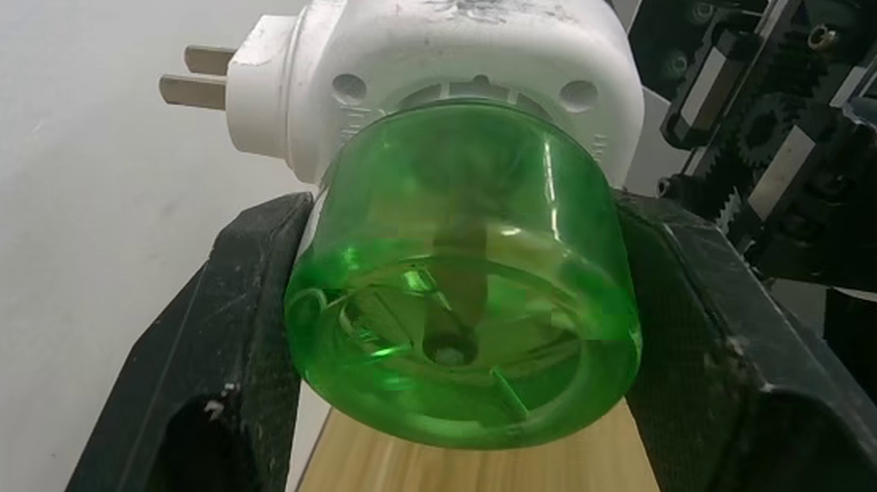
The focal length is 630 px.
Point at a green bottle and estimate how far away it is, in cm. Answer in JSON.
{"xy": [459, 300], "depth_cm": 7.1}
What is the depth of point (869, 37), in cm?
9.8
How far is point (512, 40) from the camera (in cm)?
8.3
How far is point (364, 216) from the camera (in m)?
0.07
